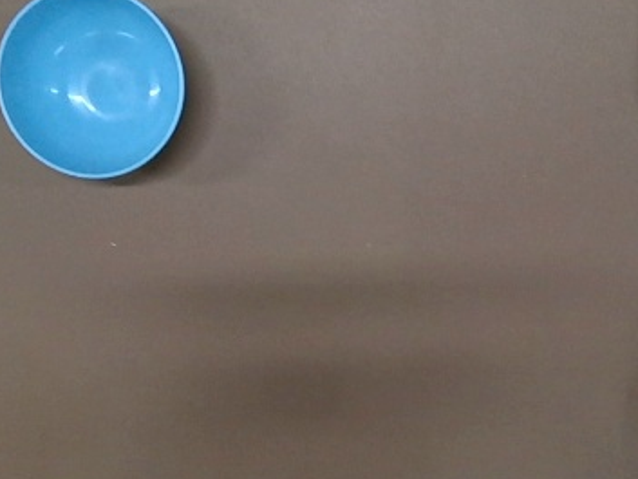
If I drew a straight line from the surface at (414, 141) to the surface at (622, 15), how long would it be? Use centimetres. Reply in plain English.

The real-world distance between the surface at (414, 141) and the surface at (622, 15) is approximately 18.5 cm.

Using depth, how far is the surface at (215, 64) from the surface at (597, 136)? Use centimetres. Reply in plain English.

The surface at (215, 64) and the surface at (597, 136) sit about 30.4 cm from each other.

Any idea how far the surface at (185, 331) is from the surface at (87, 273)? Use centimetres. Reply in plain English.

A string stretched from the surface at (185, 331) to the surface at (87, 273) would measure 9.3 cm.

camera to the surface at (80, 225) distance pls
Use centimetres. Reply in plain English.

The depth of the surface at (80, 225) is 57.4 cm.

